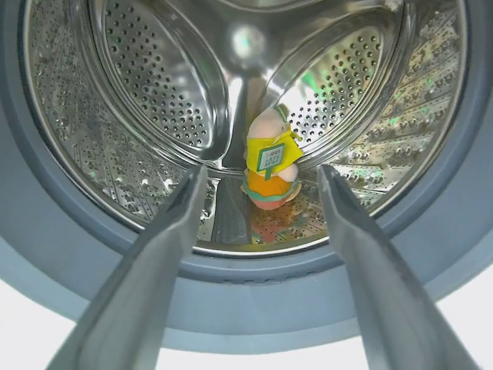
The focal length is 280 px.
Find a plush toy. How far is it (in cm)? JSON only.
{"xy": [271, 186], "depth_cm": 46.3}
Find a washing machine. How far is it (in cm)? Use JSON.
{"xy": [327, 44], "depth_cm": 47.6}
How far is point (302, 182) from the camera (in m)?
0.49
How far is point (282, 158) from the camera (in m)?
0.45
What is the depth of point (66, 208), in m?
0.21
